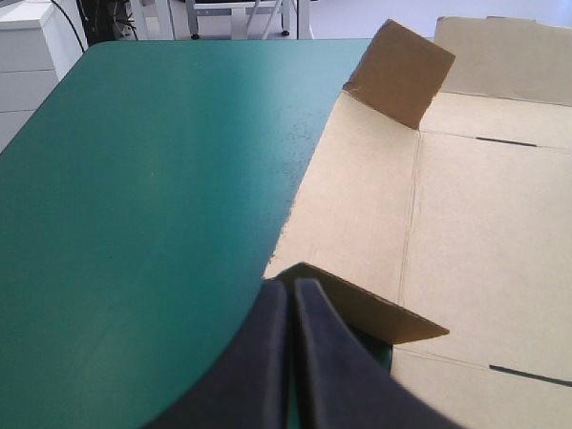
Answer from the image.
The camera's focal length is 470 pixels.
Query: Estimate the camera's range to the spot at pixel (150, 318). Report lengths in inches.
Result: 13.5 in
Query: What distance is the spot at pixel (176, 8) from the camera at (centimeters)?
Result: 300.5 cm
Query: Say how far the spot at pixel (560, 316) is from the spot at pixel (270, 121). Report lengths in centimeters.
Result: 34.6 cm
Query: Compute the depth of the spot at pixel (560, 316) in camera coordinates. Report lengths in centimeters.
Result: 34.1 cm
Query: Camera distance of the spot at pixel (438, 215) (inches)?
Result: 16.6 in
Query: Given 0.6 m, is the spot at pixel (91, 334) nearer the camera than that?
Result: yes
